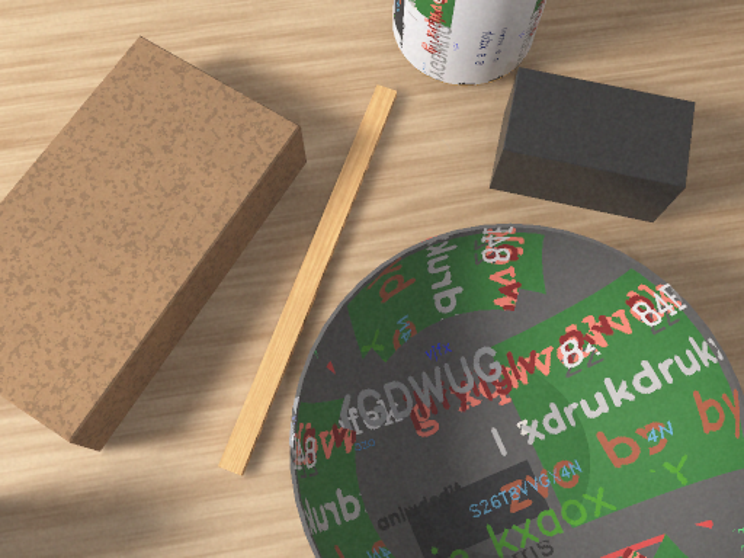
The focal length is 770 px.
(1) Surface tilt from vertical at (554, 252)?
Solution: ~18°.
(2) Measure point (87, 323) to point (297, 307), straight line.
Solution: ~8 cm.
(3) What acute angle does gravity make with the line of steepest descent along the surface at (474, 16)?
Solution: ~0°.
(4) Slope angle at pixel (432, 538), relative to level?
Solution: ~38°.
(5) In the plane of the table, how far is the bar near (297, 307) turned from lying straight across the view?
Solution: ~70°.
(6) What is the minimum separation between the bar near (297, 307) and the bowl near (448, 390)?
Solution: ~4 cm.
